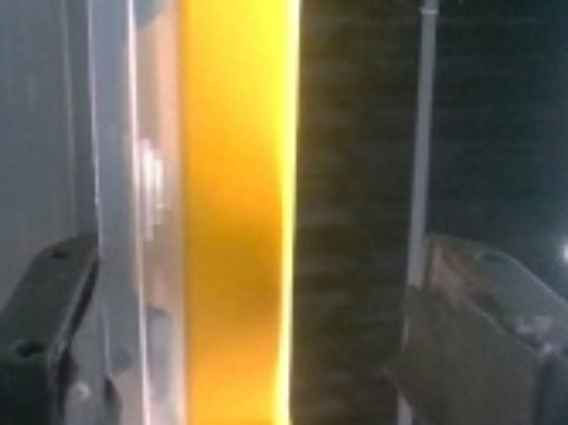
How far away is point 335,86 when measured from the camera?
82.04 inches

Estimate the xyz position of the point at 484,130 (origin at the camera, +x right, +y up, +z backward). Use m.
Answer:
(0.585, 0.238, -2.303)

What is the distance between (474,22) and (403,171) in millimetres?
472

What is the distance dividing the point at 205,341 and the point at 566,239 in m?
2.638

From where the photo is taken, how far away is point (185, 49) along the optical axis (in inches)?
3.33

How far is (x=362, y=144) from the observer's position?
7.067 ft

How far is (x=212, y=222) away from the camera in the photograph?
84 millimetres

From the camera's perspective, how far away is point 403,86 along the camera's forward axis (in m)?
2.171

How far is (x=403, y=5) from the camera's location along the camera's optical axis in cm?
213.7

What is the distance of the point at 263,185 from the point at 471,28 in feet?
7.433

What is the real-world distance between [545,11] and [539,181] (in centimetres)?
51.4

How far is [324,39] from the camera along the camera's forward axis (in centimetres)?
204.8

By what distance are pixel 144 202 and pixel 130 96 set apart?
1.2cm

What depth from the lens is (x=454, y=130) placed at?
7.399 feet

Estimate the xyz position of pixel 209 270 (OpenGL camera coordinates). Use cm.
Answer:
(-0.9, -0.7, -8.5)

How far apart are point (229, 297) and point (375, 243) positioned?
7.131 ft

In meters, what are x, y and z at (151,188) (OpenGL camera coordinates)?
(-0.015, 0.003, -0.083)

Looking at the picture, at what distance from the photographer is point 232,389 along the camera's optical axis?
0.292 feet
